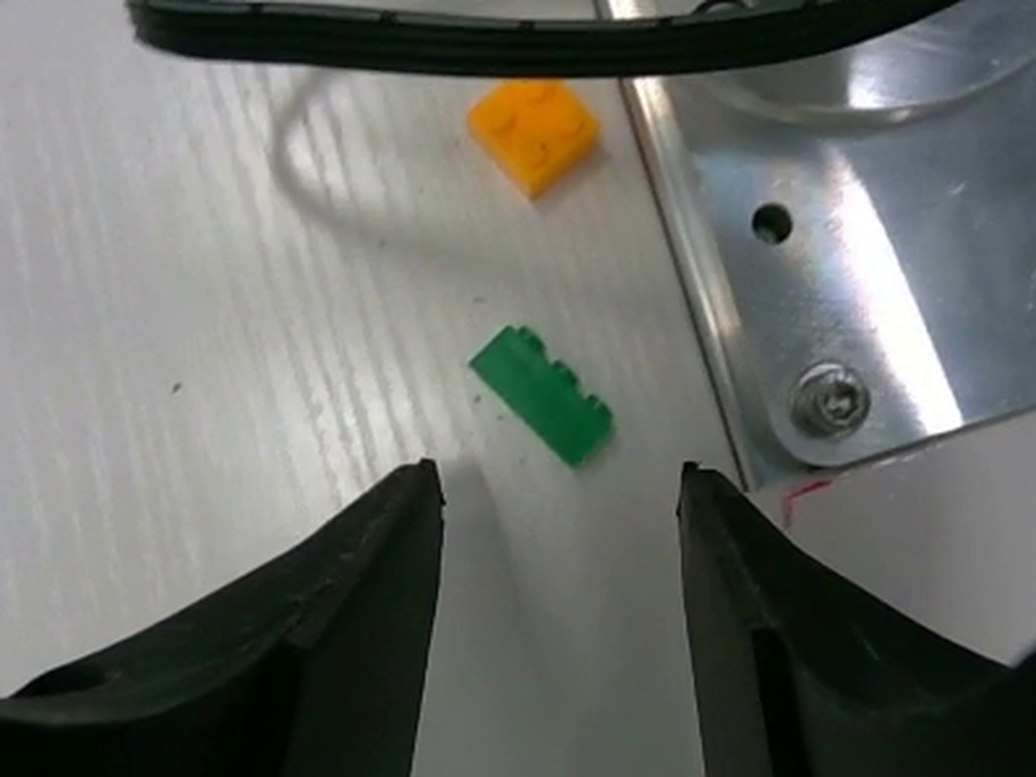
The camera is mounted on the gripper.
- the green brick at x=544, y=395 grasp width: 1.2 cm
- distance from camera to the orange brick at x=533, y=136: 16.7 cm
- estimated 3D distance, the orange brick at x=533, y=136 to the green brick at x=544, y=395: 4.2 cm
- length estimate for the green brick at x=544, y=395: 2.6 cm
